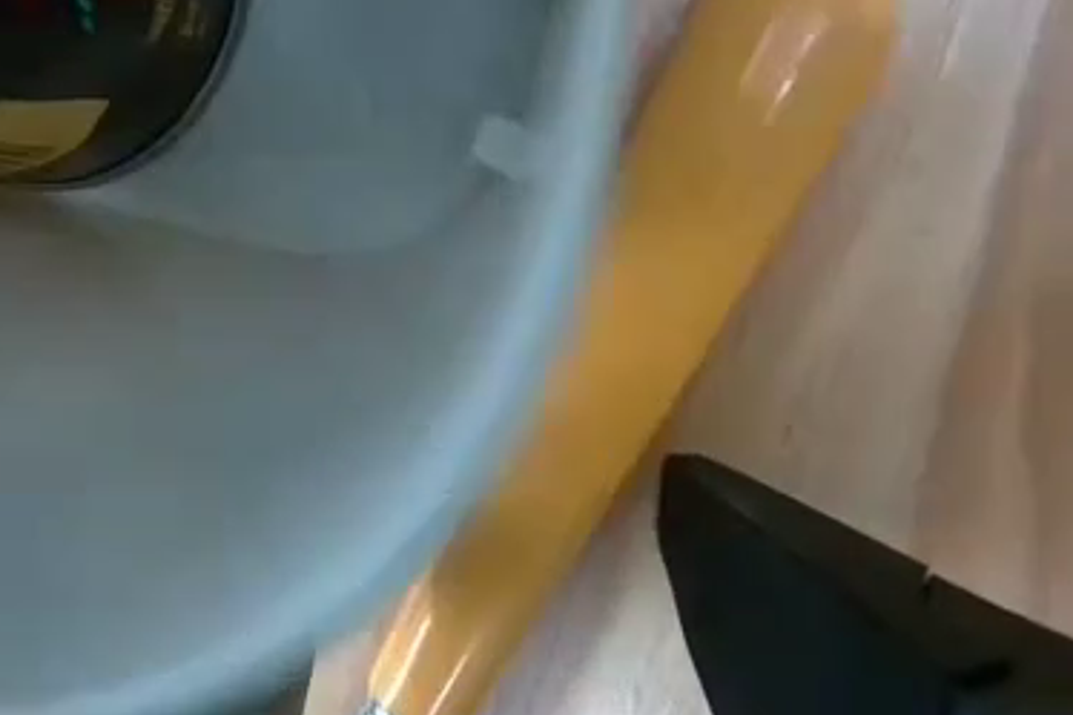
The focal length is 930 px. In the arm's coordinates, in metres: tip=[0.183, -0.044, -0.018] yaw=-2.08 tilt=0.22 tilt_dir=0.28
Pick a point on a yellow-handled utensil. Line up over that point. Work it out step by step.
Yellow-handled utensil: at (641, 351)
Spot straight below the gripper: (501, 492)
Gap right in the picture ~ 0.015 m
Gap up in the picture ~ 0.019 m
Picture right, in the arm's axes = (cos(yaw), sin(yaw)) = (cos(-2.08), sin(-2.08)) = (-0.487, -0.873)
Picture up, in the arm's axes = (-sin(yaw), cos(yaw)) = (0.873, -0.487)
Move = gap right * picture right + gap up * picture up = 0.015 * (-0.487, -0.873) + 0.019 * (0.873, -0.487) = (0.009, -0.022) m
New position = tip + move = (0.183, -0.044) + (0.009, -0.022) = (0.192, -0.066) m
Distance to move = sqrt(0.009**2 + (-0.022)**2) = 0.024 m
Already lined up (within 0.02 m)? 0.024 >= 0.02, so no
